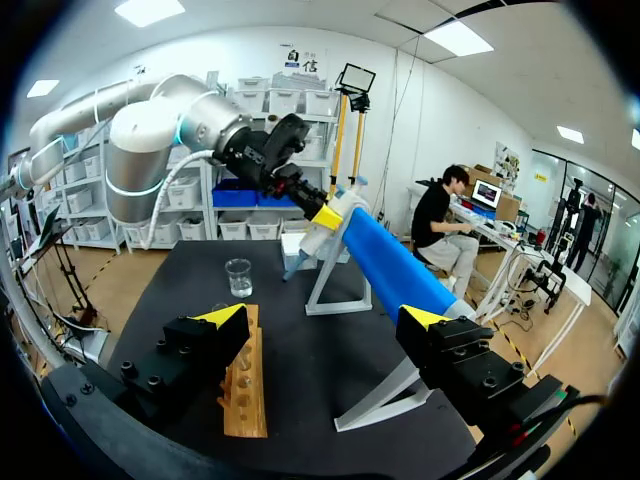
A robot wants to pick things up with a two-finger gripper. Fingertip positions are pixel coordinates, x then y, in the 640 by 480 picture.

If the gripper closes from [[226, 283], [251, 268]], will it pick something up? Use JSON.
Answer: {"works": true}

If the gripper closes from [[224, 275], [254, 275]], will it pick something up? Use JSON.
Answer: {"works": true}

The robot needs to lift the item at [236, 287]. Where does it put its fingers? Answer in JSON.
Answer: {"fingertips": [[223, 277], [255, 272]]}

